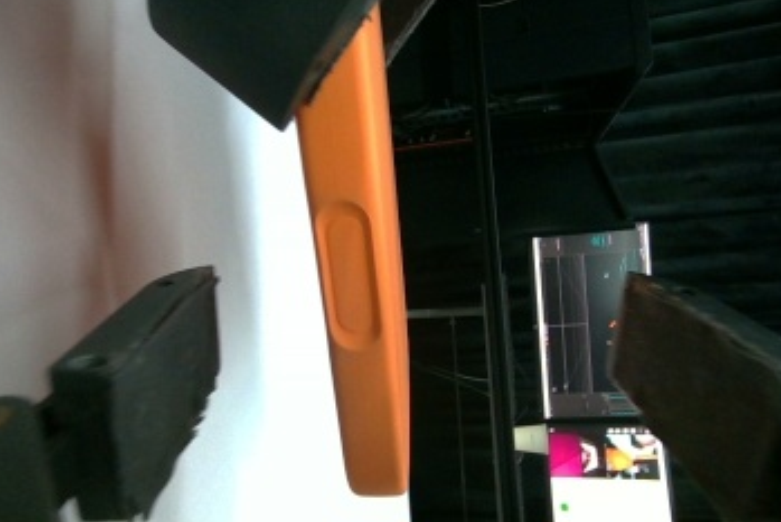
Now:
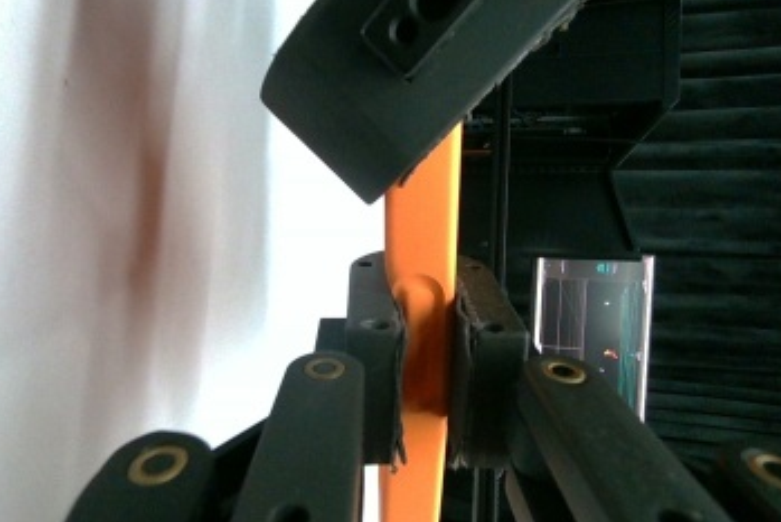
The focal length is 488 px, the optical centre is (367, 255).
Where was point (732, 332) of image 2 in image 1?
[734, 290]
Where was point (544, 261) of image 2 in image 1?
[539, 240]
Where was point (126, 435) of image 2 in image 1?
hidden
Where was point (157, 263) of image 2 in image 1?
[111, 252]
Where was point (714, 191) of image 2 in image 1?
[700, 152]
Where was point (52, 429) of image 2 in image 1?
hidden
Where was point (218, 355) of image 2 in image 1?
hidden
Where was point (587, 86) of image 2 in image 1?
[560, 60]
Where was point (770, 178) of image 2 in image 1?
[753, 132]
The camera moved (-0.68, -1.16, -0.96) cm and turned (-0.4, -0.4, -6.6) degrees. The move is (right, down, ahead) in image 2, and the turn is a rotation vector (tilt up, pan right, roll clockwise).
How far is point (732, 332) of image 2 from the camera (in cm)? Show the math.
Same point in image 1: (734, 290)
Lens distortion: small
Corrected for the turn = (734, 290) rotated by (0.4, 0.4, 6.6) degrees = (733, 329)
Shift in y = 329 - 332 = -3 px, too small to triangulate
Estimated depth ≈ 148.6 cm
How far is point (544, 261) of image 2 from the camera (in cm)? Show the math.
Same point in image 1: (539, 240)
Lens distortion: small
Corrected for the turn = (539, 240) rotated by (0.4, 0.4, 6.6) degrees = (544, 257)
Shift in y = 257 - 261 = -4 px, too small to triangulate
Estimated depth ≈ 135.5 cm
